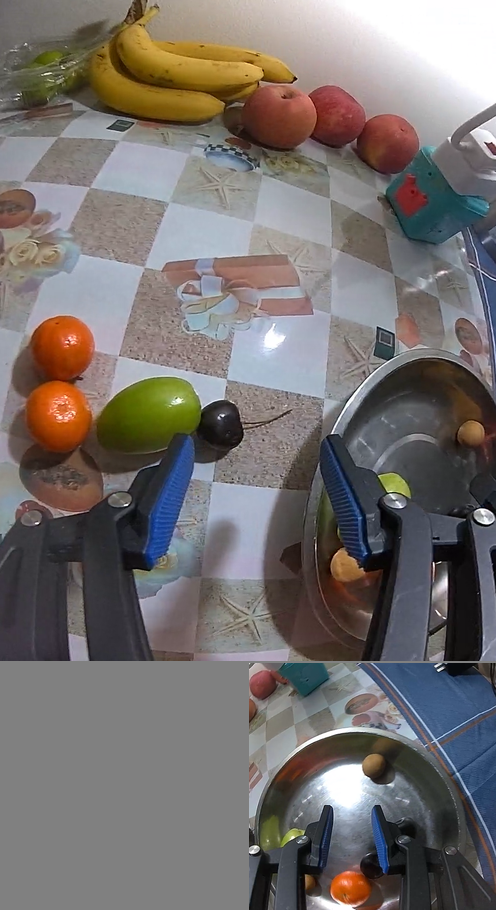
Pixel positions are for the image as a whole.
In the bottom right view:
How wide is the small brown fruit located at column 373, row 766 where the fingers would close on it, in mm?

About 27 mm

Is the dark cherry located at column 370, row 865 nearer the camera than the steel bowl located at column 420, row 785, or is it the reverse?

The dark cherry

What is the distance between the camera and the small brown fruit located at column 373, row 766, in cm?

About 16.5 cm

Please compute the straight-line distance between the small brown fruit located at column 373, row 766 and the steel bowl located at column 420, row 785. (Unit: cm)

About 5.4 cm

